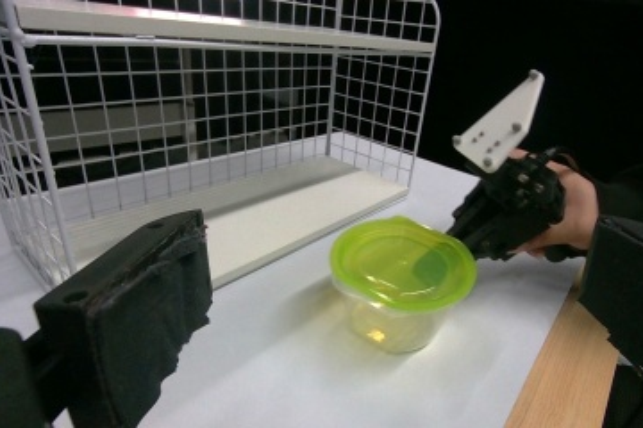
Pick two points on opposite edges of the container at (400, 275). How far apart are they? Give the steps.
Actual span ≈ 10.2 cm
Opposite edges: (352, 327), (431, 231)
Span in pixels = √((431 − 352)² + (327 − 231)²) = 124 px
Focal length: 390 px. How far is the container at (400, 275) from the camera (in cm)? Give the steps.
Distance from the camera = focal length × actual span / span in pixels = 390 × 10.2 / 124 = 32.1 cm
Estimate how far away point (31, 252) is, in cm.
31.5
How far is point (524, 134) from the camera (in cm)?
27.4
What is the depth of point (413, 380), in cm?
26.6
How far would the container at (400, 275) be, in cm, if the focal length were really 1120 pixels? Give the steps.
Distance from the camera = focal length × actual span / span in pixels = 1120 × 10.2 / 124 = 92.1 cm
